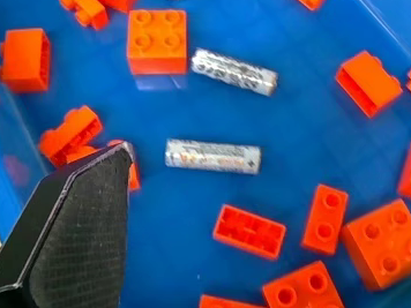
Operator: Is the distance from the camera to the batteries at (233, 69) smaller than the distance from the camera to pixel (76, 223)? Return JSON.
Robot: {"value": false}
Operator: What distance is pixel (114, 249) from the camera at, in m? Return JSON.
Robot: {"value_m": 0.093}
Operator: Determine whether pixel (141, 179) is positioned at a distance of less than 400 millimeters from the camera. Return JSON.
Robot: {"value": true}
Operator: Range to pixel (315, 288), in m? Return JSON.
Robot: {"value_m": 0.192}
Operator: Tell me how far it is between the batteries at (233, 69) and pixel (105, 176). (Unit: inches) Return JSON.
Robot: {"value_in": 5.7}
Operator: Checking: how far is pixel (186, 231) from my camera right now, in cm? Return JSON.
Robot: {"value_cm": 20.5}
